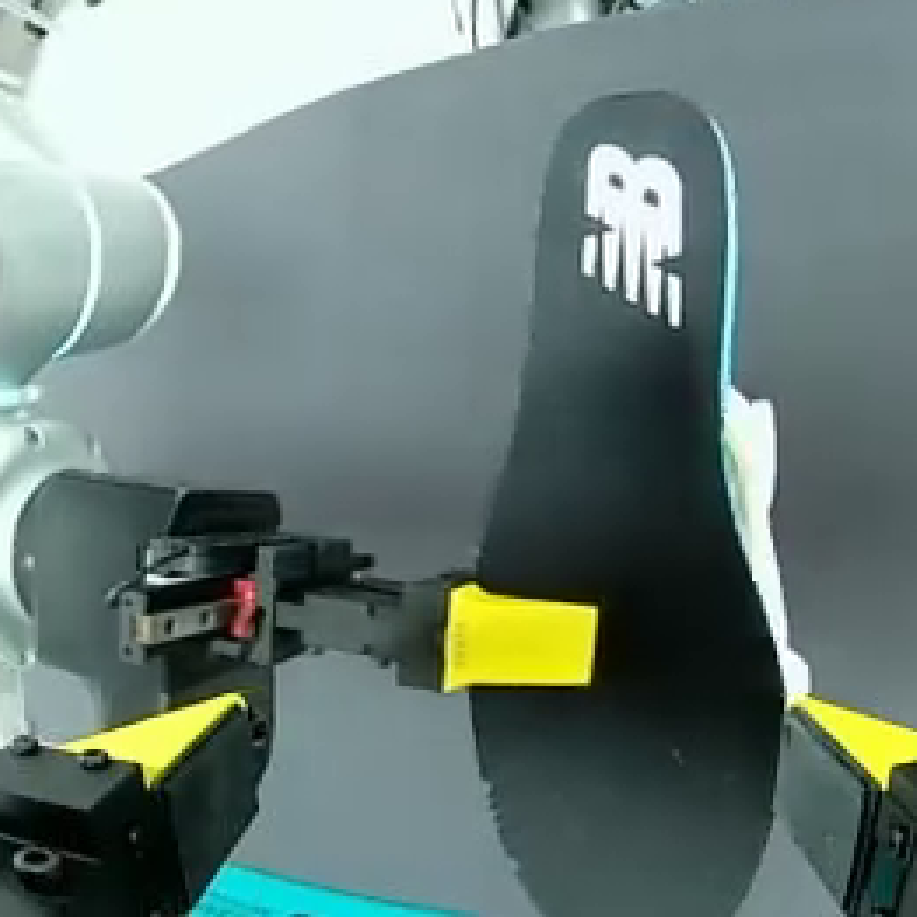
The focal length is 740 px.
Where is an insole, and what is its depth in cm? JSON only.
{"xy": [635, 778], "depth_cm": 18.4}
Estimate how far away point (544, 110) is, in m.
0.530
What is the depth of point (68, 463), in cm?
23.7
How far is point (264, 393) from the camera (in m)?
0.591
